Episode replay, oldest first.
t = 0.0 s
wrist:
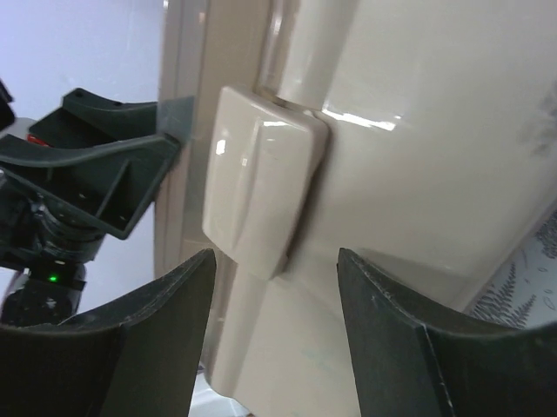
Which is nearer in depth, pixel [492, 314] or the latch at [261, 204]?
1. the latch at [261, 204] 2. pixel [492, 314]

1.

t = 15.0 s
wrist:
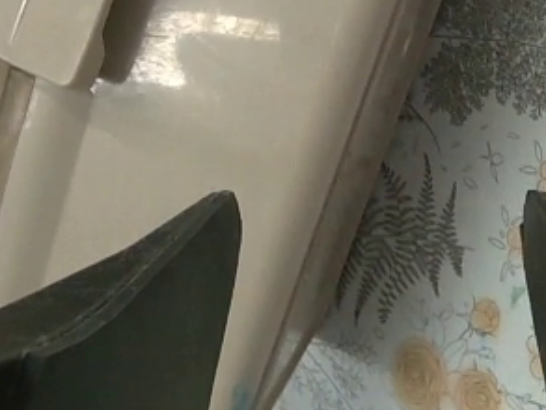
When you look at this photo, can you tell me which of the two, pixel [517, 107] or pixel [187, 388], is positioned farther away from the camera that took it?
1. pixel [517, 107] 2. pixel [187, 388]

1.

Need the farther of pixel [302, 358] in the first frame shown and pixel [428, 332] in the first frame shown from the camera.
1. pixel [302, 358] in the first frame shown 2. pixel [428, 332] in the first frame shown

1.

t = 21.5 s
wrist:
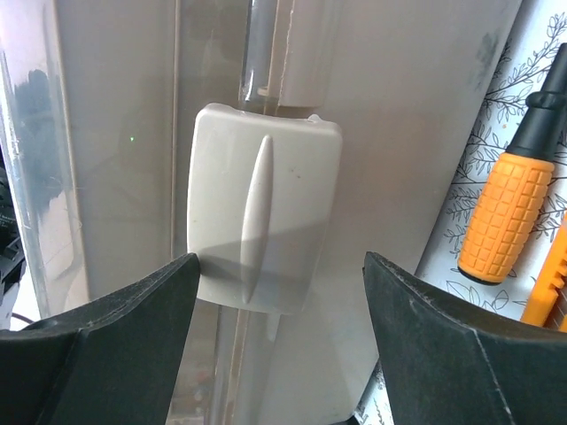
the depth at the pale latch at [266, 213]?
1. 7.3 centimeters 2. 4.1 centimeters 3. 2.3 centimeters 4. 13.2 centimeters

4.

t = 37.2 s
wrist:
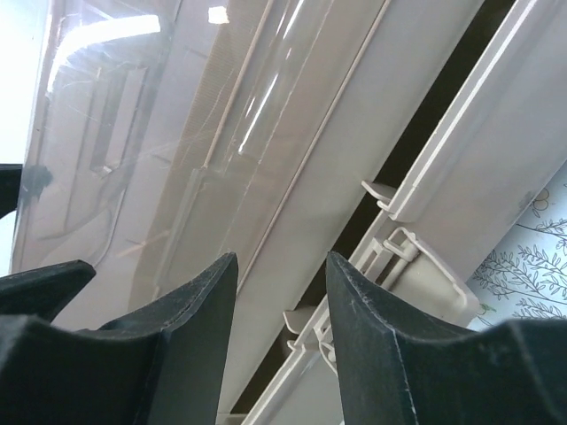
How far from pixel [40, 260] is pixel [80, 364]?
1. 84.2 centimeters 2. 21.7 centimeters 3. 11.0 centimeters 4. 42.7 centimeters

2.

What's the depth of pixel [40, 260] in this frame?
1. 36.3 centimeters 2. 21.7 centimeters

2.

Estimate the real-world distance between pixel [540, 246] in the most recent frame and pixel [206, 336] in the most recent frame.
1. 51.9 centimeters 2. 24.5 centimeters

2.

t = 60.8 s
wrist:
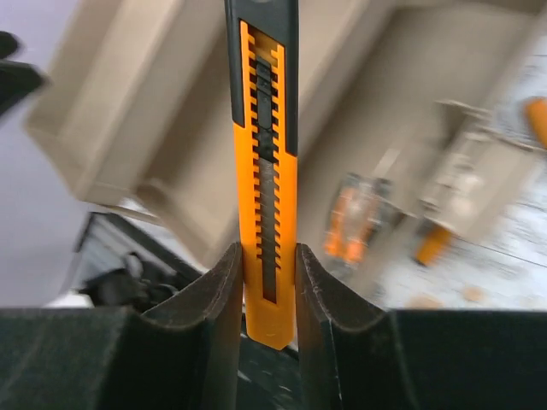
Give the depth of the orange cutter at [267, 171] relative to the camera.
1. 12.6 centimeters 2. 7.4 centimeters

1.

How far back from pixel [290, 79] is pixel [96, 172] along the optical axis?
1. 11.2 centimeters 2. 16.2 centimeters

2.

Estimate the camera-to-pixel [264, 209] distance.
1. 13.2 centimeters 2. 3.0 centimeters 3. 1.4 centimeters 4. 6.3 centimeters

1.

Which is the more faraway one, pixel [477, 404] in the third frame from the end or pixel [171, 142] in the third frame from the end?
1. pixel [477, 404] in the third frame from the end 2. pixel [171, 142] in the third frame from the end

2.

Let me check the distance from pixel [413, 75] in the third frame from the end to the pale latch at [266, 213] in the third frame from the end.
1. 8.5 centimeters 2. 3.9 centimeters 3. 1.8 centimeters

1.

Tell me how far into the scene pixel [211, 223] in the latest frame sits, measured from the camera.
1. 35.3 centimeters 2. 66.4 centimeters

1.

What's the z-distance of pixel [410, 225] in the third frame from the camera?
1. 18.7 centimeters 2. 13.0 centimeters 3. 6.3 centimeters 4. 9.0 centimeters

1.

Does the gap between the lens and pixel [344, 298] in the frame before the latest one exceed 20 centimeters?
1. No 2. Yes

1.

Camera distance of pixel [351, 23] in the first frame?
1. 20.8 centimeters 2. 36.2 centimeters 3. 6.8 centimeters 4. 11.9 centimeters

4.

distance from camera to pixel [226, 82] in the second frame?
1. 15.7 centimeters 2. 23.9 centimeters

2.

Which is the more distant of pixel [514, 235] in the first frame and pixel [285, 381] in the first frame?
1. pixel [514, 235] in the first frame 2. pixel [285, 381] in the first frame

2.

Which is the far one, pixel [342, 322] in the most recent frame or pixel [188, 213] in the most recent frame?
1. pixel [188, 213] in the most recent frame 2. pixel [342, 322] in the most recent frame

1.

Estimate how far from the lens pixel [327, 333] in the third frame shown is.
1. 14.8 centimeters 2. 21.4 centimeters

2.

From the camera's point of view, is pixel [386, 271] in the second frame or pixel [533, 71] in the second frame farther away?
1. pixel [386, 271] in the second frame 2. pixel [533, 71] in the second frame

1.

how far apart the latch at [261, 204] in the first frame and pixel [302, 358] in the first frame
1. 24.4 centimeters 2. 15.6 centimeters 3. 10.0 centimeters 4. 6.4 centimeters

3.

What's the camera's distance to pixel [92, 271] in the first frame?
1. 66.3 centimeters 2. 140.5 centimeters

1.

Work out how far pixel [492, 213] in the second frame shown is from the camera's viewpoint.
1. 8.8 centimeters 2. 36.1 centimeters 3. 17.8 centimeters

2.

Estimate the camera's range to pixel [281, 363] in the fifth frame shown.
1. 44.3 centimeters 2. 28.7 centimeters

1.

